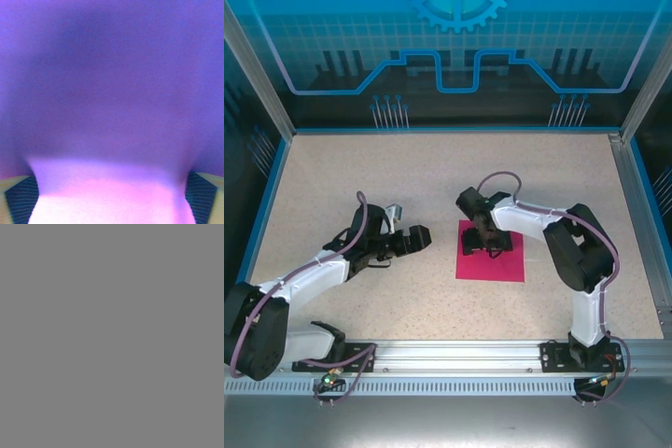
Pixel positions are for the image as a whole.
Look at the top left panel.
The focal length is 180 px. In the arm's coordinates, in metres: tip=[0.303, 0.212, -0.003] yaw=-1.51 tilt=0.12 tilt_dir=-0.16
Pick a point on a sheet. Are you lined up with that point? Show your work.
Sheet: pixel (107, 93)
Spot straight below the gripper: (110, 181)
Gap right in the picture ≈ -0.001 m
Gap up in the picture ≈ 0.046 m
Picture right, in the arm's axes = (cos(yaw), sin(yaw)) = (cos(-1.51), sin(-1.51)) = (0.061, -0.998)
Picture up, in the arm's axes = (-sin(yaw), cos(yaw)) = (0.998, 0.061)
Move = gap right · picture right + gap up · picture up = -0.001 · (0.061, -0.998) + 0.046 · (0.998, 0.061) = (0.046, 0.004) m
New position = tip + move = (0.303, 0.212) + (0.046, 0.004) = (0.349, 0.216) m
Distance to move = √(0.046² + 0.004²) = 0.046 m
Lined up (within 0.02 m)? 0.046 ≥ 0.02, so no
